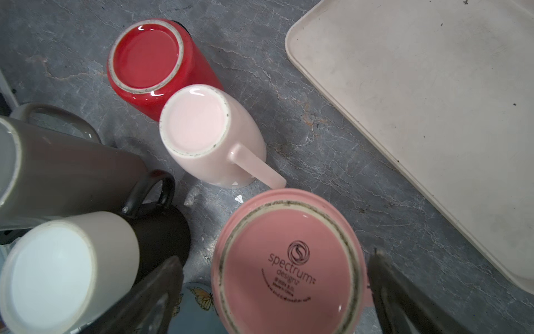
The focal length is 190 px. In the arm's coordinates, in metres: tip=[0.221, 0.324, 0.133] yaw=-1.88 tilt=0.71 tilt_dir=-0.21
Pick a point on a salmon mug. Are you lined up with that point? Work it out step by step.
Salmon mug: pixel (293, 277)
Spot straight below the gripper: (272, 266)
Error right in the picture ≈ 0.011 m
Error up in the picture ≈ -0.005 m
Picture right, in the arm's axes = (cos(yaw), sin(yaw)) = (cos(-1.88), sin(-1.88)) = (-0.304, -0.953)
Picture up, in the arm's axes = (-sin(yaw), cos(yaw)) = (0.953, -0.304)
Move = error right * picture right + error up * picture up = 0.011 * (-0.304, -0.953) + (-0.005) * (0.953, -0.304) = (-0.008, -0.009) m
Goal = tip + move = (0.221, 0.324) + (-0.008, -0.009) = (0.213, 0.315) m
Distance to move = sqrt((-0.008)^2 + (-0.009)^2) = 0.012 m
Lined up (within 0.02 m)? 0.012 < 0.02, so yes
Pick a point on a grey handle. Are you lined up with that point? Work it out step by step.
Grey handle: pixel (84, 128)
Spot straight below the gripper: (272, 266)
Error right in the picture ≈ -0.227 m
Error up in the picture ≈ 0.113 m
Picture right, in the arm's axes = (cos(yaw), sin(yaw)) = (cos(-1.88), sin(-1.88)) = (-0.304, -0.953)
Picture up, in the arm's axes = (-sin(yaw), cos(yaw)) = (0.953, -0.304)
Move = error right * picture right + error up * picture up = -0.227 * (-0.304, -0.953) + 0.113 * (0.953, -0.304) = (0.177, 0.182) m
Goal = tip + move = (0.221, 0.324) + (0.177, 0.182) = (0.398, 0.506) m
Distance to move = sqrt(0.177^2 + 0.182^2) = 0.254 m
Lined up (within 0.02 m)? 0.254 >= 0.02, so no
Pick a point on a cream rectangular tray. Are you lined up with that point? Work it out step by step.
Cream rectangular tray: pixel (423, 70)
Spot straight below the gripper: (272, 266)
Error right in the picture ≈ 0.180 m
Error up in the picture ≈ 0.185 m
Picture right, in the arm's axes = (cos(yaw), sin(yaw)) = (cos(-1.88), sin(-1.88)) = (-0.304, -0.953)
Picture up, in the arm's axes = (-sin(yaw), cos(yaw)) = (0.953, -0.304)
Move = error right * picture right + error up * picture up = 0.180 * (-0.304, -0.953) + 0.185 * (0.953, -0.304) = (0.122, -0.228) m
Goal = tip + move = (0.221, 0.324) + (0.122, -0.228) = (0.343, 0.096) m
Distance to move = sqrt(0.122^2 + (-0.228)^2) = 0.259 m
Lined up (within 0.02 m)? 0.259 >= 0.02, so no
